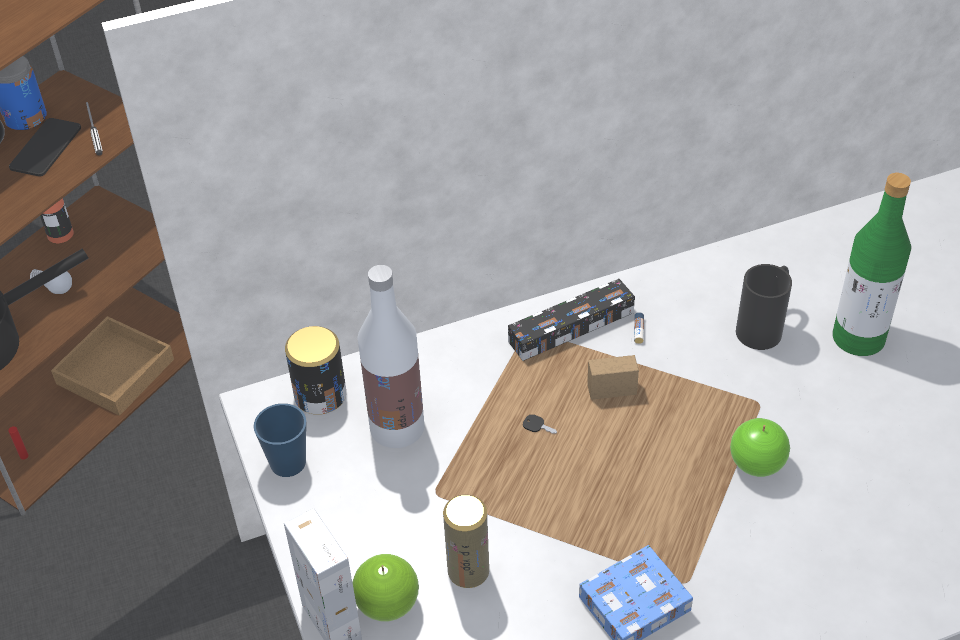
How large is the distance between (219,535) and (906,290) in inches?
53.89

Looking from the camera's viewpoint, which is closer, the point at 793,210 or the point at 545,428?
the point at 545,428

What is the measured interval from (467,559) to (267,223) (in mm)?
700

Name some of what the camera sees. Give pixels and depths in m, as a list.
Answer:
- bottle (874, 275): 1.890 m

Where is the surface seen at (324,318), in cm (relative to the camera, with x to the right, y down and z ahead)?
(-26.1, -0.3, 234.7)

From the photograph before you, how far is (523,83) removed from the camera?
2.15 m

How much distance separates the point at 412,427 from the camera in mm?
1897

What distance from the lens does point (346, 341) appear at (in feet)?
7.89

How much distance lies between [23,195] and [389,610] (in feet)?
3.92

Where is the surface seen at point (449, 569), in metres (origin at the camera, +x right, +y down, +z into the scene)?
(-0.038, 0.312, 1.750)

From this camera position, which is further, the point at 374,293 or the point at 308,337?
the point at 308,337

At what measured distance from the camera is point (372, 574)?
1.69 m

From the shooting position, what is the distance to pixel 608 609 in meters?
1.70

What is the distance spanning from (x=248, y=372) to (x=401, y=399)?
0.60 m

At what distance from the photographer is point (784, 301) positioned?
195.7 centimetres

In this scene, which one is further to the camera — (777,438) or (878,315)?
(878,315)

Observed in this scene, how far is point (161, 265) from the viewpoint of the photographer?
3.21 metres

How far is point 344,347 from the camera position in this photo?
2.42m
